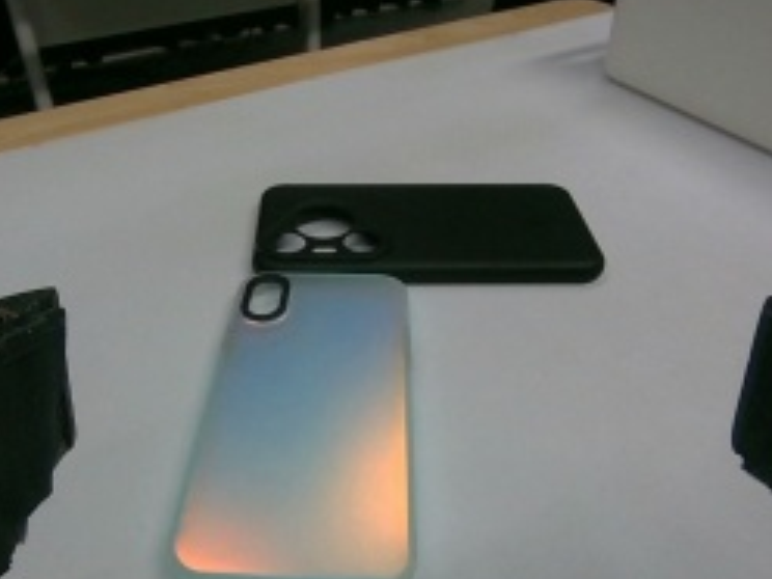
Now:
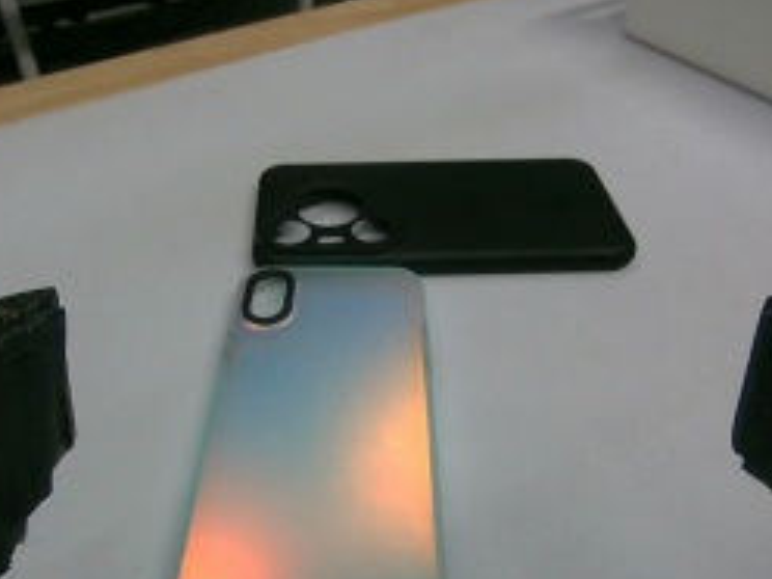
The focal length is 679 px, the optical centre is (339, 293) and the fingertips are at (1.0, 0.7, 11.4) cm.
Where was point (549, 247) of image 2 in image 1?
[524, 260]
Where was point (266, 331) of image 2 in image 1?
[263, 327]
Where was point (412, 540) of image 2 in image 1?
[387, 502]
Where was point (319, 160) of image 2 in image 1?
[317, 181]
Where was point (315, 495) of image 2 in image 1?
[301, 466]
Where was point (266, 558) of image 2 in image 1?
[255, 517]
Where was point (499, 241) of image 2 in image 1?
[479, 254]
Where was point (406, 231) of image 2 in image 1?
[393, 244]
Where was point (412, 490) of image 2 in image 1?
[389, 462]
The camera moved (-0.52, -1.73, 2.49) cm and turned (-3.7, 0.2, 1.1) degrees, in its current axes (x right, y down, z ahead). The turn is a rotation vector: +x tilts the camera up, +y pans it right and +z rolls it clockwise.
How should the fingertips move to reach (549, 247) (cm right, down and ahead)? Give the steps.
Same point in image 1: (524, 260)
Lens distortion: small
With the camera's turn undone = (524, 260) rotated by (3.7, -0.2, -1.1) degrees = (521, 212)
Parallax in y = 212 - 247 = -35 px
Pixels from centre = 212 - 293 = -81 px
Depth = (focal length * move down - pixels from centre * move ahead) / parallax = (679 * (-1.73) - (-81) * 2.49) / (-35) = (-1174.67 - (-201.69)) / (-35) = -972.98 / (-35) = 27.8 cm
Right of the camera = (x - centre x) * depth / focal length = (549 - 339) * 27.8 / 679 = 8.6 cm
Down from the camera = (y - centre y) * depth / focal length = (247 - 293) * 27.8 / 679 = -1.9 cm
Offset = (right, down, depth) - fingertips = (8.6, -1.9, 27.8) - (1.0, 0.7, 11.4) = (7.6, -2.6, 16.4) cm
Between the fingers? no
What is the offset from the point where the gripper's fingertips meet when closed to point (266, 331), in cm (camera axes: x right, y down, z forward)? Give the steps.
Same point in image 1: (263, 327)
Lens distortion: small
With the camera's turn undone = (263, 327) rotated by (3.7, -0.2, -1.1) degrees = (261, 285)
Parallax in y = 285 - 331 = -46 px
Pixels from centre = 285 - 293 = -8 px
Depth = (focal length * move down - pixels from centre * move ahead) / parallax = (679 * (-1.73) - (-8) * 2.49) / (-46) = (-1174.67 - (-19.92)) / (-46) = -1154.75 / (-46) = 25.1 cm
Right of the camera = (x - centre x) * depth / focal length = (266 - 339) * 25.1 / 679 = -2.7 cm
Down from the camera = (y - centre y) * depth / focal length = (331 - 293) * 25.1 / 679 = 1.4 cm
Offset = (right, down, depth) - fingertips = (-2.7, 1.4, 25.1) - (1.0, 0.7, 11.4) = (-3.7, 0.7, 13.7) cm
Between the fingers? no
